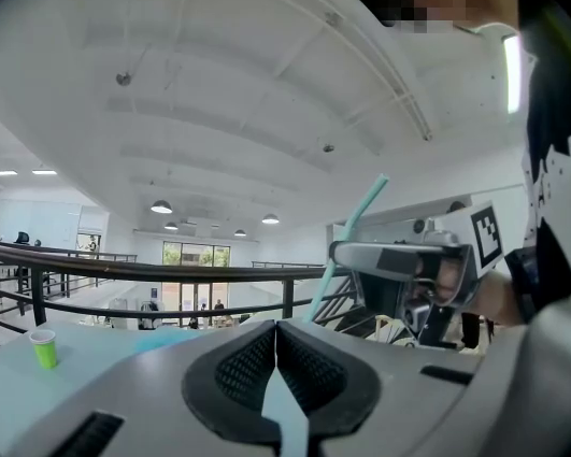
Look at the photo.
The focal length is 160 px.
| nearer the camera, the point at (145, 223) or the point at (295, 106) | the point at (295, 106) |
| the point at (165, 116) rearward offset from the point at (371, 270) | 2.20 m |
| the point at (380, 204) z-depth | 3.62 m |
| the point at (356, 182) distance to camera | 4.14 m |
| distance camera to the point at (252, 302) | 7.27 m |
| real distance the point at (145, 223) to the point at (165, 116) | 4.76 m |
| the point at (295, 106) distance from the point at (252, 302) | 7.63 m |
